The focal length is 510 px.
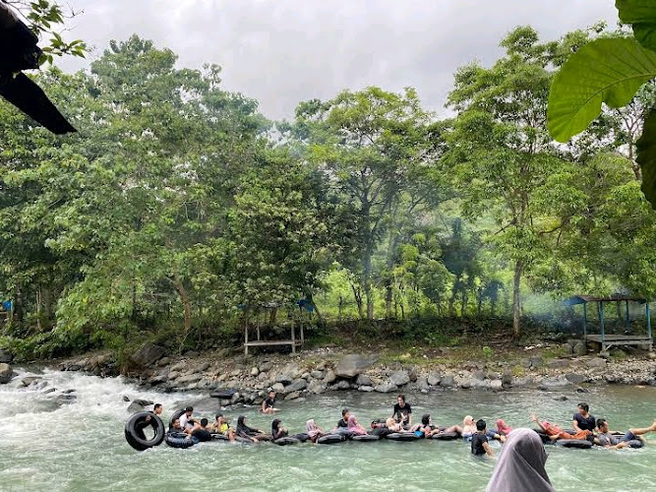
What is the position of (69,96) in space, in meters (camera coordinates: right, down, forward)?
(-7.93, -4.57, 15.71)

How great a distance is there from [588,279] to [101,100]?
15158 millimetres

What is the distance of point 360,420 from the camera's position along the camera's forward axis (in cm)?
1058

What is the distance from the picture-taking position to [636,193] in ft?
40.4

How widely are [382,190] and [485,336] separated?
571cm

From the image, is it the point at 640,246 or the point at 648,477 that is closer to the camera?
the point at 648,477

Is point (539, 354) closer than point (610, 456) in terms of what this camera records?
No

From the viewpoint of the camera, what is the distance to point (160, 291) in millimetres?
16787

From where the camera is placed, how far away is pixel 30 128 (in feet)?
49.3

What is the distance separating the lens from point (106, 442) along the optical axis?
9668 mm

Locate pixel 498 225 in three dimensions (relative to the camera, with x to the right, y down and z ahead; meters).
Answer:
(5.57, -0.66, 16.78)

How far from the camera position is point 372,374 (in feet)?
44.6

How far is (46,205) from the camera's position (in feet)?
45.3

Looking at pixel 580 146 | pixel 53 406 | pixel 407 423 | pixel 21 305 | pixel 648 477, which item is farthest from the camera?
pixel 21 305

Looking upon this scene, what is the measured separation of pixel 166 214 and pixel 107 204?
1.53m

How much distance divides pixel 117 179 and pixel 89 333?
7.12m

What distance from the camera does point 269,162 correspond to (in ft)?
51.5

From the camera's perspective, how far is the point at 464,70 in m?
14.6

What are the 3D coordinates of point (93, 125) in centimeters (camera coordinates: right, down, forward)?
(-711, -366, 1557)

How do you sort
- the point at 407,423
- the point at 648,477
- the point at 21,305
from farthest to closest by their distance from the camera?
the point at 21,305
the point at 407,423
the point at 648,477

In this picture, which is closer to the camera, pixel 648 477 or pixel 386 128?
pixel 648 477

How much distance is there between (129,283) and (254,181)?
4.57m

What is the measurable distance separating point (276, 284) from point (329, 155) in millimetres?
4047
